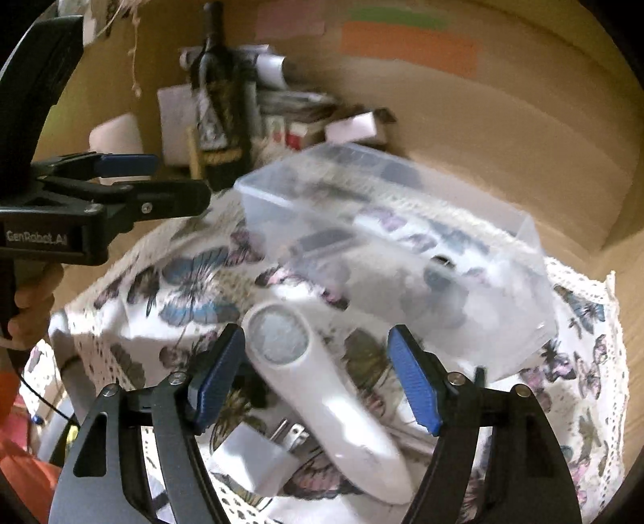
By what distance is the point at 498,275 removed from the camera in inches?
8.95

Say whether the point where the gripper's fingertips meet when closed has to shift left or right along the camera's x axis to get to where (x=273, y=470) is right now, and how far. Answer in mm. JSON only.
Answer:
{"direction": "left", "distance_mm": 21}

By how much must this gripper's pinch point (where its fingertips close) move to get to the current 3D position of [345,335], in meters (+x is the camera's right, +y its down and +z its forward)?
(0.020, 0.014, 0.050)

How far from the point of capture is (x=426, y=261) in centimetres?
13.1

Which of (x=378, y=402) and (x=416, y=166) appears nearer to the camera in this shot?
(x=378, y=402)

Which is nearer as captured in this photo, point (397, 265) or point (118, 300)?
point (397, 265)

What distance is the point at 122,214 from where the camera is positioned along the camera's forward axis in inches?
2.87

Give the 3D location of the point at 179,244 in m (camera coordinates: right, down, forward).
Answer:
(-0.146, -0.024, 0.236)

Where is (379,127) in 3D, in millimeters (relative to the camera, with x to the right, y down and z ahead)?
(90, -198, 305)

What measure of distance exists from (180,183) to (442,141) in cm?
35.5

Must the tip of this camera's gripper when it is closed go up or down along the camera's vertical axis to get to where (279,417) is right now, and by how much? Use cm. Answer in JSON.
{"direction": "down", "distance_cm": 5.8}

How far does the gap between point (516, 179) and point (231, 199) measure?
1.357 ft

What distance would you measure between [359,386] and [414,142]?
0.35 metres

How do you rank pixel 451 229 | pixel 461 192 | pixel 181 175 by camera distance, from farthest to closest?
pixel 181 175
pixel 451 229
pixel 461 192

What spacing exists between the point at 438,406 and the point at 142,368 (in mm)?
191

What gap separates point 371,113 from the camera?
27.9 cm

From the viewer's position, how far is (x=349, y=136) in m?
0.30

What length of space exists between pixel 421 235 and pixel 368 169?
0.339 ft

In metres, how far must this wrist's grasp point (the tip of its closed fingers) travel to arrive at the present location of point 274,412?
0.06

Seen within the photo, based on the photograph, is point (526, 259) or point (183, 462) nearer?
point (183, 462)

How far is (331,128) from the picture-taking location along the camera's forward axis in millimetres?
309

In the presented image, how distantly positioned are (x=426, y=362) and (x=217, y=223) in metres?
0.26

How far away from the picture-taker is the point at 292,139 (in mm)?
314

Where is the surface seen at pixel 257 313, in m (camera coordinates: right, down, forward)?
(-0.032, 0.025, 0.133)

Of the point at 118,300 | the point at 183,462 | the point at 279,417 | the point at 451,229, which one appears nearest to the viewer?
the point at 183,462

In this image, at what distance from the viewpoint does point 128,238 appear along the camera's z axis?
26.2 cm

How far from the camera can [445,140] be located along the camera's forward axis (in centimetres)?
29.8
